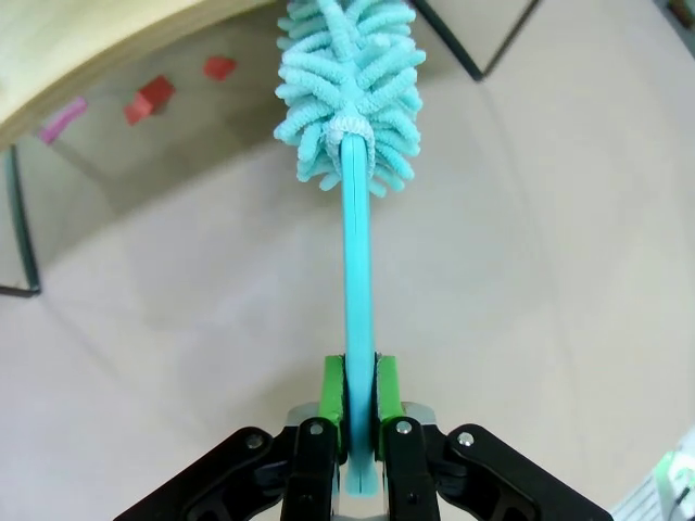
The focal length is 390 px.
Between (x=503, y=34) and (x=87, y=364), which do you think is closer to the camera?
(x=87, y=364)

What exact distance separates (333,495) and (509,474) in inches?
1.73

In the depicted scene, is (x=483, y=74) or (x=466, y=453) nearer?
(x=466, y=453)

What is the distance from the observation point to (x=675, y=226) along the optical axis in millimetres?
300

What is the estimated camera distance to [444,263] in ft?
0.884

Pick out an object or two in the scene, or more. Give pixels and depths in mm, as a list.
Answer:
- fluffy teal chenille duster (349, 98): 141 mm

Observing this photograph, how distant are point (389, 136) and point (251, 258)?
13.9 centimetres

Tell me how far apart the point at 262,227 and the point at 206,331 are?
7.9 centimetres

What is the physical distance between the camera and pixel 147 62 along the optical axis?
271mm

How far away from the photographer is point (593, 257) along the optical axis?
0.283 m

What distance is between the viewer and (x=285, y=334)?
25.3 centimetres

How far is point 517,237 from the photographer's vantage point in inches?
10.94

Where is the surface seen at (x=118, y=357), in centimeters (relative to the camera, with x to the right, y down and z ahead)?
(-16.4, 6.3, 23.8)

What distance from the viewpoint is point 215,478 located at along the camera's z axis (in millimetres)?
83

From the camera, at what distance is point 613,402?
0.269 meters

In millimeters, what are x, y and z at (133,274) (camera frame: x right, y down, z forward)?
(-154, 5, 247)

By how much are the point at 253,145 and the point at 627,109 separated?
1.195 ft
